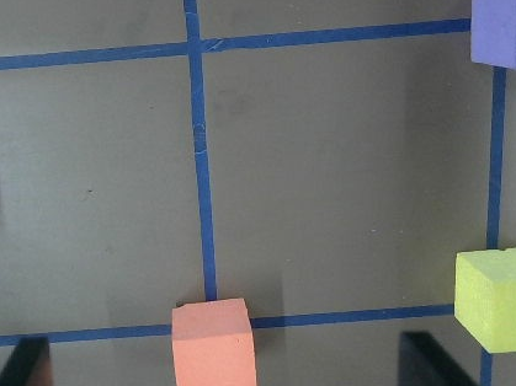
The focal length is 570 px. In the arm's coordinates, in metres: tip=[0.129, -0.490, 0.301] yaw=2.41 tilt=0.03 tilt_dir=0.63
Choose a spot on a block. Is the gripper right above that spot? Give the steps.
Block: at (213, 332)
Spot straight below the gripper: (196, 159)
Offset right in the picture ≈ 0.009 m
Offset up in the picture ≈ -0.127 m
Picture right, in the arm's axes = (cos(yaw), sin(yaw)) = (cos(2.41), sin(2.41)) = (-0.744, 0.668)
Picture up, in the arm's axes = (-sin(yaw), cos(yaw)) = (-0.668, -0.744)
Move = offset right · picture right + offset up · picture up = 0.009 · (-0.744, 0.668) + (-0.127) · (-0.668, -0.744) = (0.078, 0.101) m
New position = tip + move = (0.129, -0.490) + (0.078, 0.101) = (0.207, -0.389) m
Distance to move = √(0.078² + 0.101²) = 0.128 m
Lined up (within 0.02 m)? 0.128 ≥ 0.02, so no
